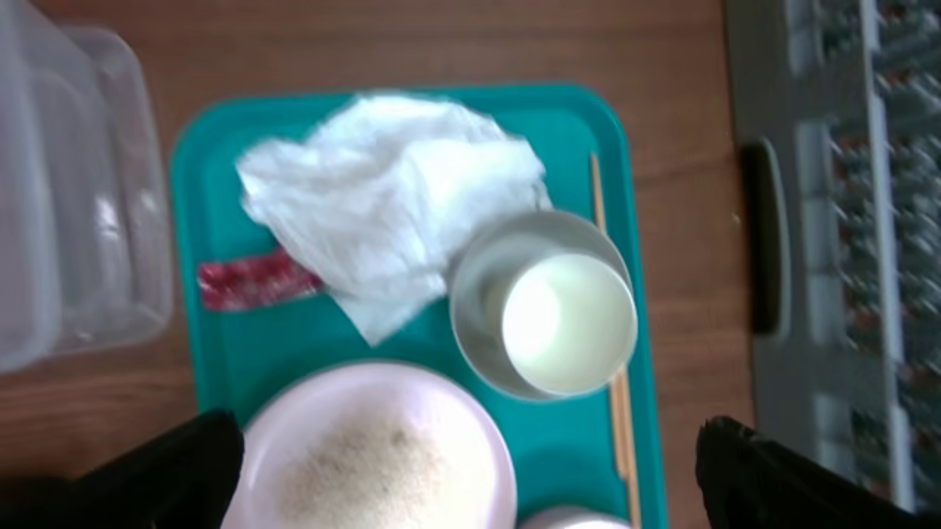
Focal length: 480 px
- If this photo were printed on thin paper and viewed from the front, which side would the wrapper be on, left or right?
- Left.
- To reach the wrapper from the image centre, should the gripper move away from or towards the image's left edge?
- Towards.
